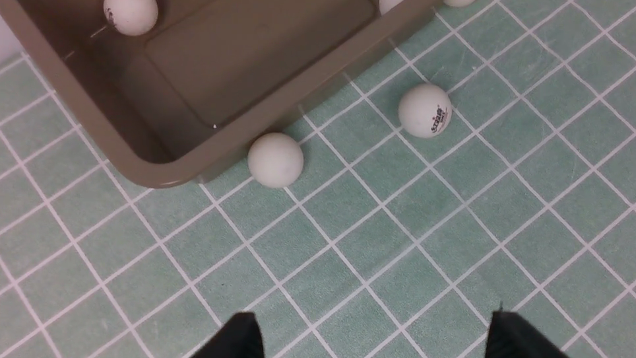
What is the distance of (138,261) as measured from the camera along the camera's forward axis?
436mm

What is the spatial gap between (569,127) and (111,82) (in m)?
0.363

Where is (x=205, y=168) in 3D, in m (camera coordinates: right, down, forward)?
(-0.067, -0.006, 0.362)

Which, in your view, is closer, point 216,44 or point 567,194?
point 567,194

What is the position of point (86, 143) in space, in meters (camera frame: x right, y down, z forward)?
(-0.177, -0.027, 0.474)

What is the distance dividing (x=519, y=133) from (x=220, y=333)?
1.309 ft

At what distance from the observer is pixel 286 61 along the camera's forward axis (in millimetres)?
491

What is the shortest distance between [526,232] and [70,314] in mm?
329

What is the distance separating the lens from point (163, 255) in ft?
1.432

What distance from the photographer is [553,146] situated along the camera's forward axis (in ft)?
1.486

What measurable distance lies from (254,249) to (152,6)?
0.692 feet

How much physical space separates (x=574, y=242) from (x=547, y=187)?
0.148ft

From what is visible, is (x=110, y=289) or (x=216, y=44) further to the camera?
(x=216, y=44)

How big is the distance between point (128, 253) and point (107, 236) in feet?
0.071

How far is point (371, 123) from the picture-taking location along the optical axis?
46.8 cm

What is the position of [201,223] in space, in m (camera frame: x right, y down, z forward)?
(-0.085, 0.033, 0.444)

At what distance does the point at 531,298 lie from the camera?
41.0cm

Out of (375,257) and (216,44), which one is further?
(216,44)

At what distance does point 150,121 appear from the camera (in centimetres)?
47.5

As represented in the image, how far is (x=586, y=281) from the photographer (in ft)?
1.353

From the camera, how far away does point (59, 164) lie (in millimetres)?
467
